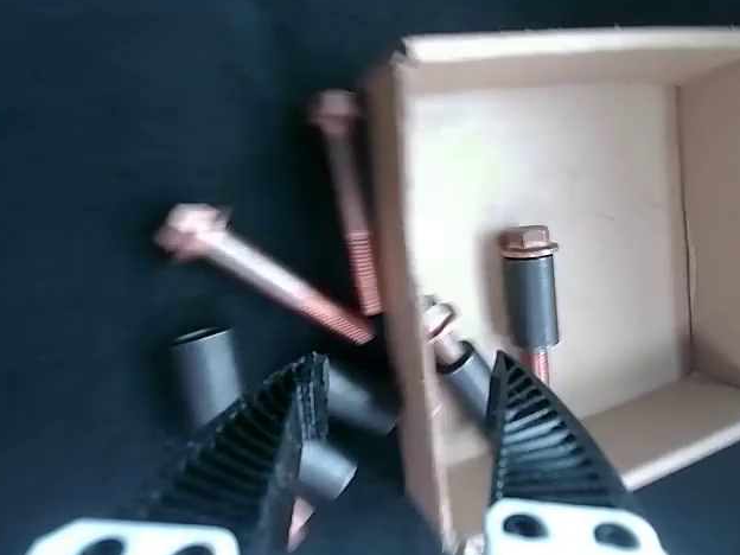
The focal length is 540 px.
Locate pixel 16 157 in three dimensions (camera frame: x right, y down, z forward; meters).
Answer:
(-0.112, -0.038, 0.168)

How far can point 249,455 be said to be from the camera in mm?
95

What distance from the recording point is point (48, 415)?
18.3 cm

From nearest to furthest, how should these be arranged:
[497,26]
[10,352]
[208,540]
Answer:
[208,540], [10,352], [497,26]

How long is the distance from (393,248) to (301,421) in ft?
0.301

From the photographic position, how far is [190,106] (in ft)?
0.616

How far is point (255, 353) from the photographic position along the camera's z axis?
0.678ft

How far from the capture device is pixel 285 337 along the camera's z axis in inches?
8.27

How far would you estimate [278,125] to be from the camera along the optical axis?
20.0 centimetres

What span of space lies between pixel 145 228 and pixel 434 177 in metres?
0.113

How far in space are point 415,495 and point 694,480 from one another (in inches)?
7.89

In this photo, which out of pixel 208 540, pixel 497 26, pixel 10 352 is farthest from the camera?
pixel 497 26

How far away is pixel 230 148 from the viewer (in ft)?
0.638

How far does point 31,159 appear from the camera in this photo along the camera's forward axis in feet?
0.559

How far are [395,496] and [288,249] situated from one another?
119mm

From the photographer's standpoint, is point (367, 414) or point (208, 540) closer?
point (208, 540)

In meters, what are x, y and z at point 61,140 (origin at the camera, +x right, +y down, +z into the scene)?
(-0.100, -0.044, 0.173)

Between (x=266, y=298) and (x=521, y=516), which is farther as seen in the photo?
(x=266, y=298)

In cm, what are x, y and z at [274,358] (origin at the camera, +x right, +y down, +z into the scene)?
(-3.7, 3.2, 20.9)

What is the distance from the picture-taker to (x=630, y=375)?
0.926ft

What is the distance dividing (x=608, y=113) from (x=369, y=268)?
143 millimetres

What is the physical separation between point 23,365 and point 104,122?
3.34 inches

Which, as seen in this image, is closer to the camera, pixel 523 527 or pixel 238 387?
pixel 523 527
